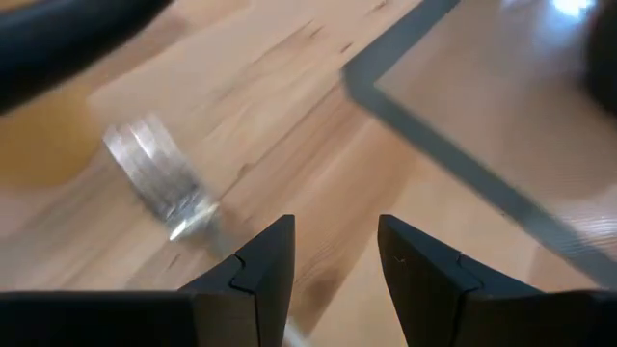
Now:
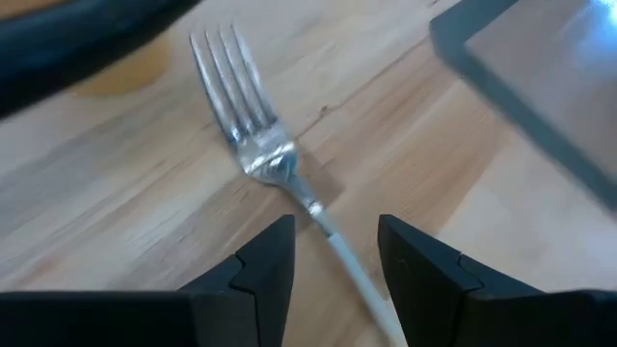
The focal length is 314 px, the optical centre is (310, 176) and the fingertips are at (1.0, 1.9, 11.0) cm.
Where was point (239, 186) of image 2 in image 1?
[167, 253]
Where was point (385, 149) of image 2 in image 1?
[302, 196]
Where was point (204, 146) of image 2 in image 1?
[133, 222]
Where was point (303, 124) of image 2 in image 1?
[224, 186]
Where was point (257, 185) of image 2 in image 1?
[184, 249]
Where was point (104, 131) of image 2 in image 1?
[38, 221]
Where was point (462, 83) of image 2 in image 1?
[374, 121]
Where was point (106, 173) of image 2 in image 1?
[43, 259]
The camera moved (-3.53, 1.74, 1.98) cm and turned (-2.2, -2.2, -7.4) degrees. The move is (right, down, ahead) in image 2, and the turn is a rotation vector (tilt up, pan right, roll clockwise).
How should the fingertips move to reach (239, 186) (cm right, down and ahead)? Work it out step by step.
In image 1: (167, 253)
Lens distortion: small
With the camera's turn undone = (167, 253) rotated by (2.2, 2.2, 7.4) degrees = (175, 221)
Shift in x = 175 - 239 = -64 px
Pixels from centre = 175 - 310 = -135 px
Depth = (focal length * move right - pixels from centre * move ahead) / shift = (314 * (-3.53) - (-135) * 1.98) / (-64) = (-1108.42 - (-267.3)) / (-64) = -841.12 / (-64) = 13.1 cm
Right of the camera = (x - centre x) * depth / focal length = (239 - 310) * 13.1 / 314 = -3.0 cm
Down from the camera = (y - centre y) * depth / focal length = (186 - 176) * 13.1 / 314 = 0.4 cm
Offset = (right, down, depth) - fingertips = (-3.0, 0.4, 13.1) - (1.0, 1.9, 11.0) = (-4.0, -1.5, 2.1) cm
Is that point where the fingertips would close? no
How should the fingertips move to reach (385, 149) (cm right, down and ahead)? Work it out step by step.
In image 1: (302, 196)
Lens distortion: small
With the camera's turn undone = (302, 196) rotated by (2.2, 2.2, 7.4) degrees = (312, 184)
Shift in x = 312 - 385 = -73 px
Pixels from centre = 312 - 310 = 2 px
Depth = (focal length * move right - pixels from centre * move ahead) / shift = (314 * (-3.53) - 2 * 1.98) / (-73) = (-1108.42 - 3.96) / (-73) = -1112.38 / (-73) = 15.2 cm
Right of the camera = (x - centre x) * depth / focal length = (385 - 310) * 15.2 / 314 = 3.6 cm
Down from the camera = (y - centre y) * depth / focal length = (149 - 176) * 15.2 / 314 = -1.3 cm
Offset = (right, down, depth) - fingertips = (3.6, -1.3, 15.2) - (1.0, 1.9, 11.0) = (2.6, -3.2, 4.2) cm
Is that point where the fingertips would close? no
